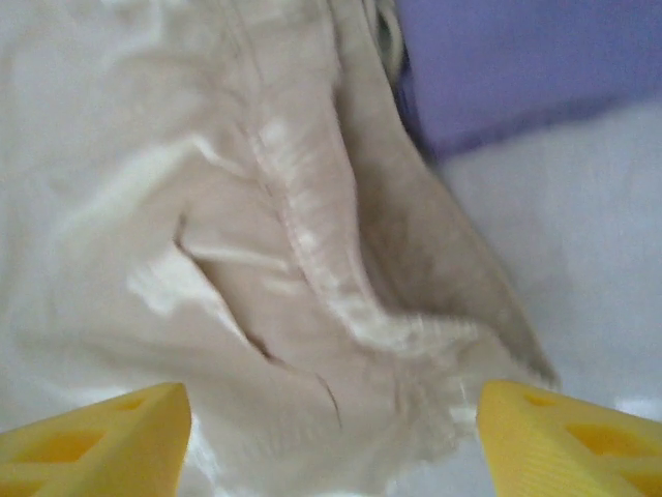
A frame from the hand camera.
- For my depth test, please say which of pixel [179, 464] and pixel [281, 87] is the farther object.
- pixel [281, 87]
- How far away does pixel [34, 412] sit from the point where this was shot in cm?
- approx. 31.3 cm
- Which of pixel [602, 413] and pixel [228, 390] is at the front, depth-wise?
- pixel [602, 413]
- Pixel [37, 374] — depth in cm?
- approx. 30.3 cm
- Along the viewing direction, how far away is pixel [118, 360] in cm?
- approx. 26.6 cm
